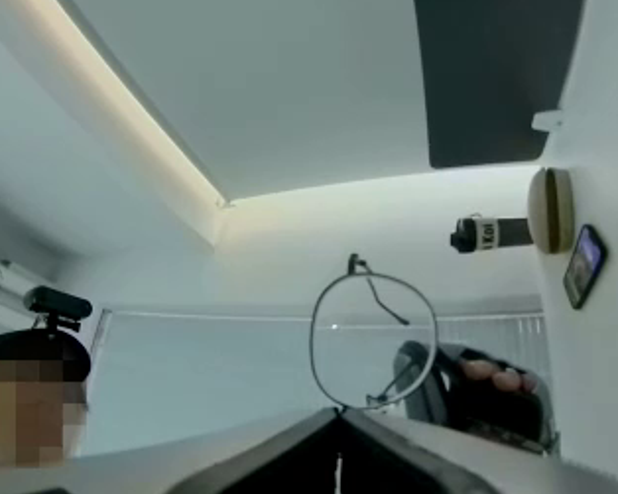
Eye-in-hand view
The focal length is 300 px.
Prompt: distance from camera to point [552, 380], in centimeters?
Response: Looks like 55.4 cm.

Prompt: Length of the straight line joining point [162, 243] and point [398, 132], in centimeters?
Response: I get 106.8 cm.

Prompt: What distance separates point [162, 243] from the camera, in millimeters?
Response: It's about 1271 mm away.

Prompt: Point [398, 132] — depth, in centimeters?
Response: Somewhere near 76.0 cm.

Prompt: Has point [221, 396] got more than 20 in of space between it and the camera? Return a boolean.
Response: True

